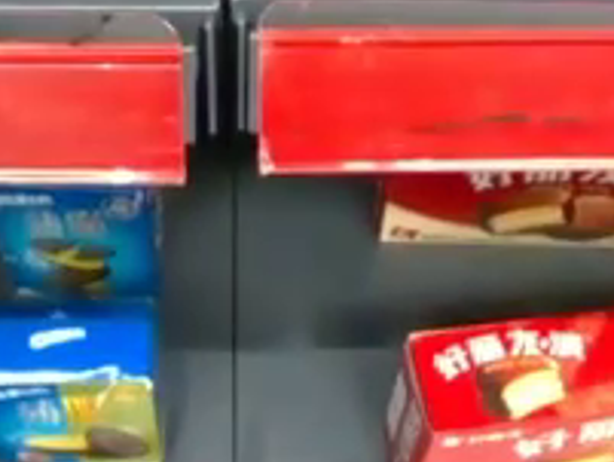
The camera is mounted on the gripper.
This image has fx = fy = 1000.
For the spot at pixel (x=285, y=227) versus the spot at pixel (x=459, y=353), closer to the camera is the spot at pixel (x=459, y=353).
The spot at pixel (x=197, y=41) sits 9.8 inches from the camera.
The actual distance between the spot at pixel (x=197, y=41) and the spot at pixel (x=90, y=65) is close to 1.1 inches.
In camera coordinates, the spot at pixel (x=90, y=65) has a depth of 9.6 inches.
